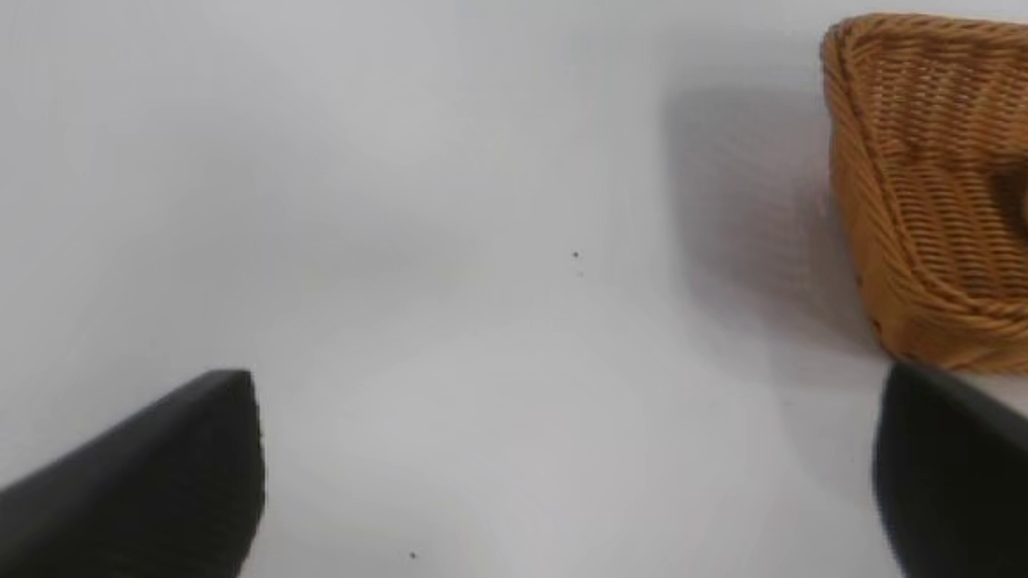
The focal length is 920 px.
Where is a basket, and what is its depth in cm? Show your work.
Location: (950, 111)
Endpoints: (980, 22), (980, 370)
Size in the image = 370 − 22 = 348 px
Physical size ≈ 17.8 cm
Depth = focal length × physical size / size in the image = 920 × 17.8 / 348 = 47.1 cm
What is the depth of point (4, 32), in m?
0.52
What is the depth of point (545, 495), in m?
0.38
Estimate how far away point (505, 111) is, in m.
0.52
